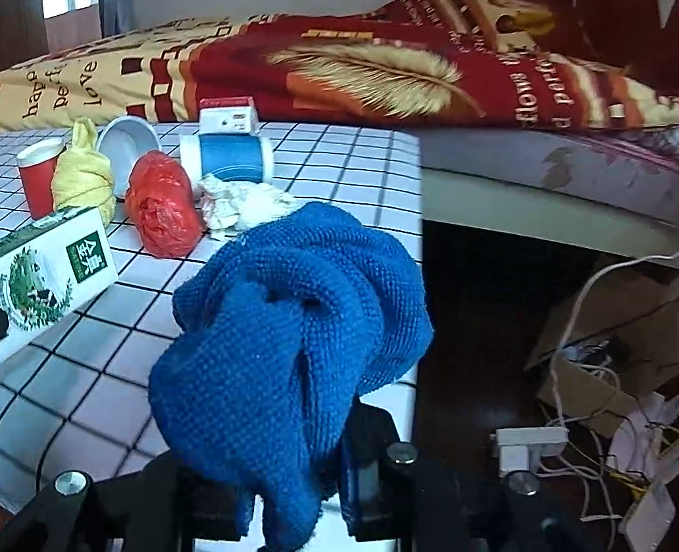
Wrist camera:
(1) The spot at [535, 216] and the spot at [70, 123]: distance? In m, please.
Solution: ~0.874 m.
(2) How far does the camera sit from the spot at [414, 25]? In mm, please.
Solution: ~906 mm.
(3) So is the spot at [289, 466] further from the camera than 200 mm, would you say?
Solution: Nope.
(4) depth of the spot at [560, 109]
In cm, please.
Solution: ~52.7 cm.
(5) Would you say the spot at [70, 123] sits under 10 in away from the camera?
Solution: Nope.
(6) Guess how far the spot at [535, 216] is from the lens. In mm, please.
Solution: ~658 mm.
